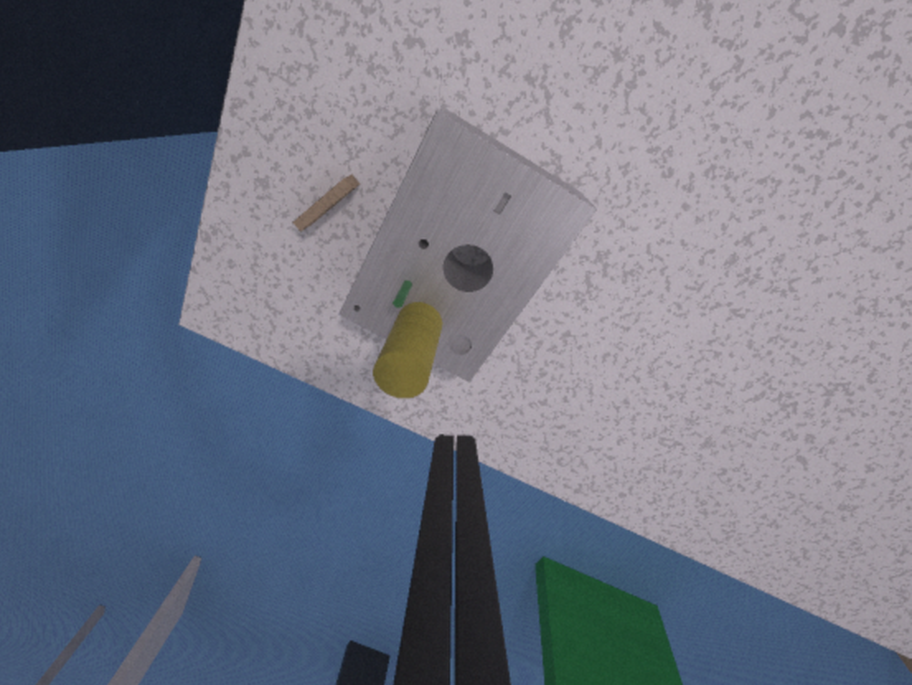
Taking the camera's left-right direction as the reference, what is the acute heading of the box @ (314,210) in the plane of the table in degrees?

36°.

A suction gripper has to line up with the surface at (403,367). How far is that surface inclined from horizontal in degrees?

0°.

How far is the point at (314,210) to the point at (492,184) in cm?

13.2 cm.

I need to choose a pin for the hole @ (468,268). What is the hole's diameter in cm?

3.3 cm.

